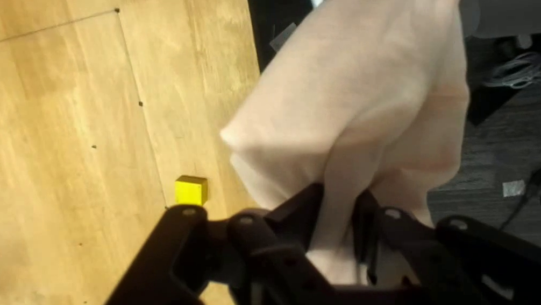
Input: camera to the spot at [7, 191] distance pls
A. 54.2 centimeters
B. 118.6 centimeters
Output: A. 54.2 centimeters
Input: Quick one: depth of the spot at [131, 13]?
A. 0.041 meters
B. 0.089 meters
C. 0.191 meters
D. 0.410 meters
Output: D. 0.410 meters
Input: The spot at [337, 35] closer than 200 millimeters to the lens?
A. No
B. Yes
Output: B. Yes
